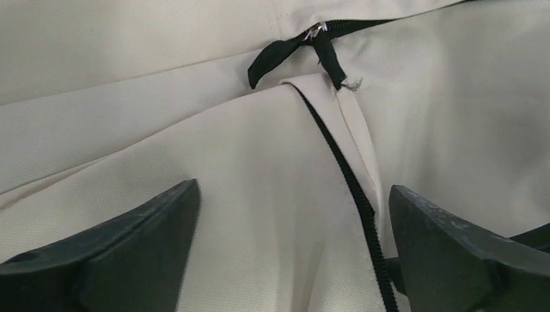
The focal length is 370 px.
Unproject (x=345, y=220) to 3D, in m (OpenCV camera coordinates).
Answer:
(0.031, 0.028, 0.159)

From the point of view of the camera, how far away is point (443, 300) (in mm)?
93

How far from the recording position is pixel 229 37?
0.177m

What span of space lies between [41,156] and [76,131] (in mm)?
14

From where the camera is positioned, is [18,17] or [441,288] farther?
[18,17]

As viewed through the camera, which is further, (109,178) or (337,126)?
(337,126)

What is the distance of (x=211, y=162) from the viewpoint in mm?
150

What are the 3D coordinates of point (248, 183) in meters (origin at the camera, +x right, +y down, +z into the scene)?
(-0.011, 0.011, 0.155)

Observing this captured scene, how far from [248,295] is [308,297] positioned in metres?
0.026

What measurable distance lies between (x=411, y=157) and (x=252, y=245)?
0.320 ft

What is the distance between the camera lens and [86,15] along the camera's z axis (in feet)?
0.504

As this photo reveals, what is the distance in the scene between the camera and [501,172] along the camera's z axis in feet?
0.615

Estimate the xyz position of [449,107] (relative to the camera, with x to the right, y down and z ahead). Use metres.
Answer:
(0.099, -0.028, 0.201)

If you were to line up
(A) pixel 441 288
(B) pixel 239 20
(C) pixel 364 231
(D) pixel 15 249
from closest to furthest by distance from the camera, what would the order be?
1. (A) pixel 441 288
2. (D) pixel 15 249
3. (C) pixel 364 231
4. (B) pixel 239 20

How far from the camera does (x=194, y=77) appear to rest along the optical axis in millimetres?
167

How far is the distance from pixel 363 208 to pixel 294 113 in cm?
5.2

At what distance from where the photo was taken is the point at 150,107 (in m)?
0.156

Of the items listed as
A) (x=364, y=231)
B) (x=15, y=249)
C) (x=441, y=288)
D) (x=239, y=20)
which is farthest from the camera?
(x=239, y=20)

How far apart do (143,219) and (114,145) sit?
52 mm

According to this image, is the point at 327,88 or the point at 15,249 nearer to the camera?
the point at 15,249

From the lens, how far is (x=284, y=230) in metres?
0.158

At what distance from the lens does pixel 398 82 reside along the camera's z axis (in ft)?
0.637
